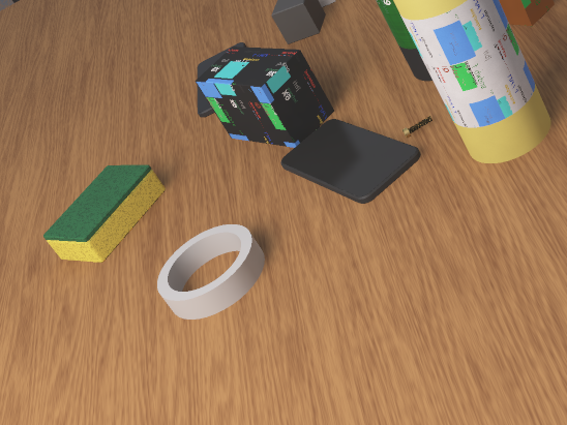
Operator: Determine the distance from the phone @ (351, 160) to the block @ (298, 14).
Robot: 32.9 centimeters
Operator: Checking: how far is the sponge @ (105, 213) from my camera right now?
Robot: 114.0 centimeters
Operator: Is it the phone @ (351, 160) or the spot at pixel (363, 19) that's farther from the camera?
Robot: The spot at pixel (363, 19)
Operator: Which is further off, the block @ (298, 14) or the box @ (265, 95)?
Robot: The block
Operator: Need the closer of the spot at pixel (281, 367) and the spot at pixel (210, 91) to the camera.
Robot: The spot at pixel (281, 367)
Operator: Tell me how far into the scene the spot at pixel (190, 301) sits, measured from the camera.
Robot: 96.2 centimeters
